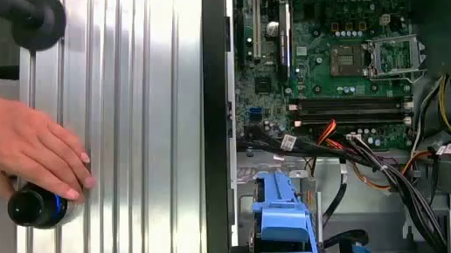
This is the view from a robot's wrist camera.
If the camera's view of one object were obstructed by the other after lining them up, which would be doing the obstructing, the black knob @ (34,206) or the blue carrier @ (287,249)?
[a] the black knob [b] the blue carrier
[b]
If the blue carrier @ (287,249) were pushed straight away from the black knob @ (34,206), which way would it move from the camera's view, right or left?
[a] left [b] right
[b]
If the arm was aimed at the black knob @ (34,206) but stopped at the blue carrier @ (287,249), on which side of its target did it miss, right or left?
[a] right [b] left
[a]
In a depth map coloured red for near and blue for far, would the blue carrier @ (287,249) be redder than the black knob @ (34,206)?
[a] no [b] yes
[b]
